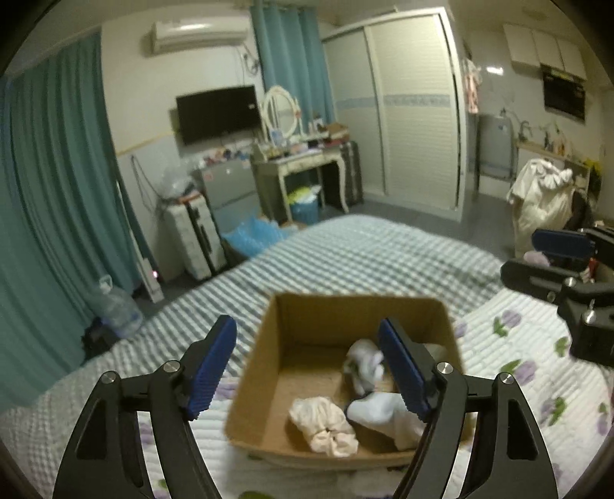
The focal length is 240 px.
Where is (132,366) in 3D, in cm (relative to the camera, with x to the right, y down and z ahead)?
(-29.6, 18.8, 29.6)

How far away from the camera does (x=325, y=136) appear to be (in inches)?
78.95

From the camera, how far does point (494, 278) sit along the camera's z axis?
13.97 inches

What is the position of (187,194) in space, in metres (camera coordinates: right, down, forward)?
(-0.782, -0.422, 1.411)

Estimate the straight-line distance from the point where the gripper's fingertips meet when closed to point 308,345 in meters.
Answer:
0.219

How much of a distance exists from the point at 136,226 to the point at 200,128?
0.922m

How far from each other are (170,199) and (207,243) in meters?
0.419

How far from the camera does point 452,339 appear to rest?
213 mm

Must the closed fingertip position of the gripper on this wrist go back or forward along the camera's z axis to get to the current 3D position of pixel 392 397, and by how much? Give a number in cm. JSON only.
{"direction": "forward", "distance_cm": 8.2}

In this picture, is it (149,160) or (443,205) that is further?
(443,205)

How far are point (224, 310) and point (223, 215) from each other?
1326mm

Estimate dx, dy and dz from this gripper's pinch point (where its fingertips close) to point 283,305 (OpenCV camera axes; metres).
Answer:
(-0.026, 0.025, 0.162)

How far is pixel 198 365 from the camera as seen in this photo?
7.6 cm

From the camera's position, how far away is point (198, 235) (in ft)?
4.969

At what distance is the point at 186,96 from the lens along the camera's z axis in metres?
1.341

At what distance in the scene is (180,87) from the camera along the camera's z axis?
1.331m

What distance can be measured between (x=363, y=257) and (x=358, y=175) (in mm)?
2084

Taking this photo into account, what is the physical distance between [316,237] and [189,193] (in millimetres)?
1219

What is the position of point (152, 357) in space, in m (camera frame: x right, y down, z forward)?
(-0.254, 0.168, 0.309)

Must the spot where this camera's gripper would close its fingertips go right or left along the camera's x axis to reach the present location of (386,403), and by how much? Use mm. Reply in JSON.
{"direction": "right", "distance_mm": 89}

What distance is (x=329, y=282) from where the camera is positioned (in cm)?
45.2

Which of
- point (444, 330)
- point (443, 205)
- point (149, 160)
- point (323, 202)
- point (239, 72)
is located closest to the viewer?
point (444, 330)

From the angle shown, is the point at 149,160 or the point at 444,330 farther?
the point at 149,160

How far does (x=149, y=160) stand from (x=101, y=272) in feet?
3.192

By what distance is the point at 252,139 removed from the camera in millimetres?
1908

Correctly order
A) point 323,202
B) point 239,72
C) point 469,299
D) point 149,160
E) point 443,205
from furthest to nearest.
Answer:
point 323,202, point 443,205, point 239,72, point 149,160, point 469,299

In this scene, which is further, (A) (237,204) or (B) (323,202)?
(B) (323,202)
